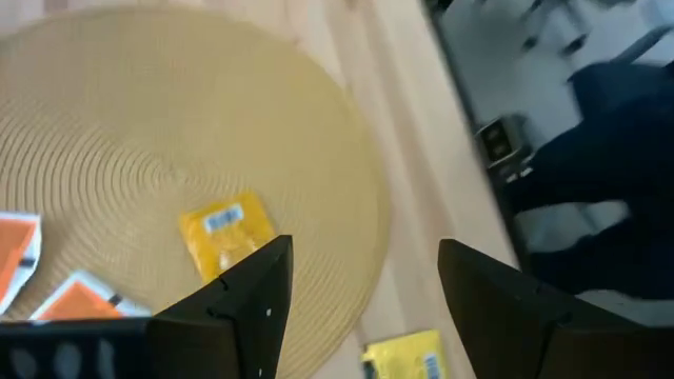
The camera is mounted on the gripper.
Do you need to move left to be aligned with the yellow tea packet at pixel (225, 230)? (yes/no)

Yes

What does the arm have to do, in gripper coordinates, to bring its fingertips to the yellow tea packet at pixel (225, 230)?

Left: 103 mm, down: 67 mm, forward: 151 mm

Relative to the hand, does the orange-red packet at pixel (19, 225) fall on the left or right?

left

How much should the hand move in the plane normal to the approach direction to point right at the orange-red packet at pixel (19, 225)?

Left: 232 mm, down: 46 mm

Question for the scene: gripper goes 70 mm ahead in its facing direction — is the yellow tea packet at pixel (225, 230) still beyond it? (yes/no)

Yes

